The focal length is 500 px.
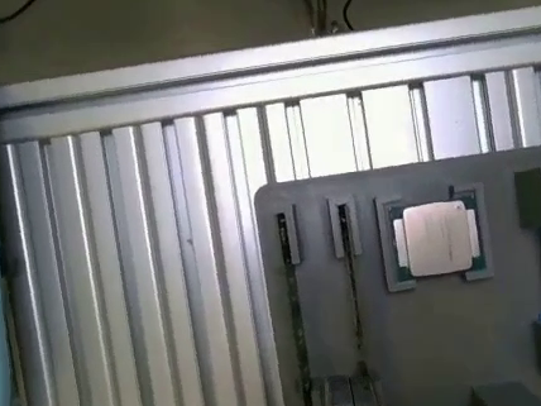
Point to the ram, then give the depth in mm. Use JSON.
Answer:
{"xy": [353, 296], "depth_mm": 300}

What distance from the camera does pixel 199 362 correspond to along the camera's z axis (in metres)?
0.321

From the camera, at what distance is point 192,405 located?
1.044 feet

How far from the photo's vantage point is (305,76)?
322 millimetres

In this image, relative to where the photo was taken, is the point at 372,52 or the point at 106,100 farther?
the point at 106,100

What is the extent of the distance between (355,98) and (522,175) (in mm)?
113

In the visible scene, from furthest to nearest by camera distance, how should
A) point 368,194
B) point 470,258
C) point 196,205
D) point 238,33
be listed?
point 238,33 → point 196,205 → point 368,194 → point 470,258

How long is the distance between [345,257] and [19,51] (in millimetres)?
1233

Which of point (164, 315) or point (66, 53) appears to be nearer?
point (164, 315)

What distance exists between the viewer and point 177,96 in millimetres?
329

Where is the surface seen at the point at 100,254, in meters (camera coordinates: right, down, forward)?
(-0.109, 0.034, 0.329)

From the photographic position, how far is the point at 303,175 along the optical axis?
0.320m

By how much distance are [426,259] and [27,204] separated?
0.256 m

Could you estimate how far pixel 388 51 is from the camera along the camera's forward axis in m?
0.320

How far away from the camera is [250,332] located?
31.7 centimetres

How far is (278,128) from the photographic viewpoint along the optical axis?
0.322 m

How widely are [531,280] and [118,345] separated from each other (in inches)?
10.46

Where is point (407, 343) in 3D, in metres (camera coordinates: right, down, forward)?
(0.085, 0.087, 0.298)
